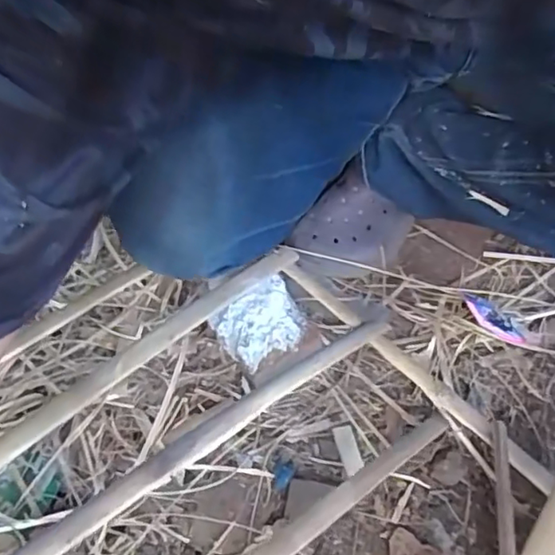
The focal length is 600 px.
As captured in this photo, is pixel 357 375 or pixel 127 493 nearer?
pixel 127 493

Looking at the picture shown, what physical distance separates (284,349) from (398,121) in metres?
0.282

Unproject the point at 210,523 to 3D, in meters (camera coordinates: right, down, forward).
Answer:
(-0.059, 0.219, 0.532)

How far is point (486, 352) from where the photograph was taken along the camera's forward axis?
61.9 cm

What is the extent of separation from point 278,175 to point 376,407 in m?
0.262

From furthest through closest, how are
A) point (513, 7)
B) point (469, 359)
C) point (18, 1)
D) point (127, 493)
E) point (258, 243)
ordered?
point (469, 359), point (513, 7), point (258, 243), point (127, 493), point (18, 1)

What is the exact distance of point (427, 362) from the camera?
620 mm

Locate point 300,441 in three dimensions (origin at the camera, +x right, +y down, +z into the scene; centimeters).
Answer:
(2.2, 15.6, 57.1)

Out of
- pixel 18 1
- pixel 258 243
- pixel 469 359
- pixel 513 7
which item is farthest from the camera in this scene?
pixel 469 359

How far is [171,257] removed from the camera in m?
0.445

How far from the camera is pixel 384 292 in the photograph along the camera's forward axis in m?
0.673

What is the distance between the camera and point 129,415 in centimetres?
58.6

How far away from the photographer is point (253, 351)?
576 mm

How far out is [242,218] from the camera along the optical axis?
1.515ft

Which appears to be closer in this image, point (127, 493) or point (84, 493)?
point (127, 493)

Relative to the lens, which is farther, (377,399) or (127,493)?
(377,399)

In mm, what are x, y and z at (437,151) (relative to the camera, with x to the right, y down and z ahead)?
(174, -138, 650)

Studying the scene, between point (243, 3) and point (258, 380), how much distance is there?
1.344 feet

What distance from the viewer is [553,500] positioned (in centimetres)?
38.1

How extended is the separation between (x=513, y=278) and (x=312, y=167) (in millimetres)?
330

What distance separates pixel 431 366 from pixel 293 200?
0.244 metres

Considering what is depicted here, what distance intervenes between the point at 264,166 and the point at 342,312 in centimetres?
20.3

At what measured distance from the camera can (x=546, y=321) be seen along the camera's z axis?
2.130 ft
